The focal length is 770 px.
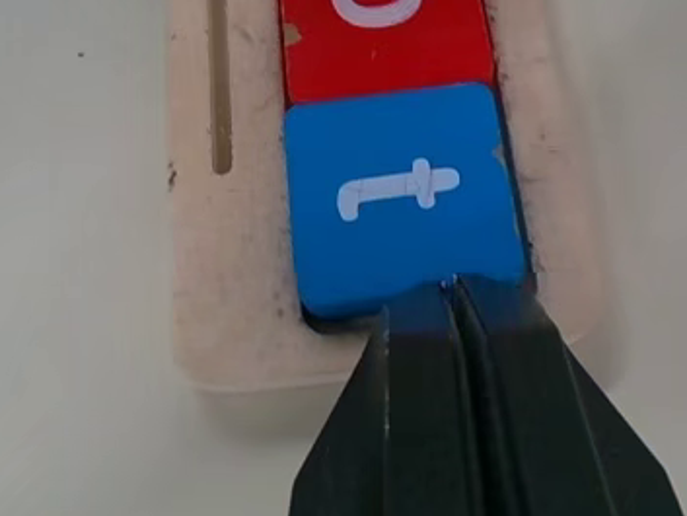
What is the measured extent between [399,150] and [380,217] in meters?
0.01

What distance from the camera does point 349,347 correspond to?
0.334 ft

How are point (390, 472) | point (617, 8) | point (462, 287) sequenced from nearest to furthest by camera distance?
point (390, 472) → point (462, 287) → point (617, 8)

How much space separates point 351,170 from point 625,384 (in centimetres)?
4.9

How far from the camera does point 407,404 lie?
6.7cm

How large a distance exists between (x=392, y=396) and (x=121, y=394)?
60 mm

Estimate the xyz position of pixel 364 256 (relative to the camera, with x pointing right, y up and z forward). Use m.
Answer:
(0.003, 0.000, 0.101)

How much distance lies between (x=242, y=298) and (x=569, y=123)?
0.06 metres

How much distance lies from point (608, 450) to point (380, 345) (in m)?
0.02

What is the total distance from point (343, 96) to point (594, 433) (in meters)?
0.06

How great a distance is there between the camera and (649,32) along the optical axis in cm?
12.4

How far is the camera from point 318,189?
0.345ft

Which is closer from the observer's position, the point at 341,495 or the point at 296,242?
the point at 341,495

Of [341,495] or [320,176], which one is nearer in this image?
[341,495]

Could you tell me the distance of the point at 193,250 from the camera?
0.11 m

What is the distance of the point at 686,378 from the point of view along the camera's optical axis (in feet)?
0.35

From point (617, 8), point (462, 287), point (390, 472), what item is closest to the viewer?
point (390, 472)

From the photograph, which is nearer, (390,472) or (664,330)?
(390,472)

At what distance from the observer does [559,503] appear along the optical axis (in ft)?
0.19

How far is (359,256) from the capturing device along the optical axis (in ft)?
0.33

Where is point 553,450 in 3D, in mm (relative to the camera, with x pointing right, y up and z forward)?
(17, -16, 62)

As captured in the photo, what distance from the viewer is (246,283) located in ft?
0.35

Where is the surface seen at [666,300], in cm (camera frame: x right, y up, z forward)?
(4.7, -0.6, 10.9)
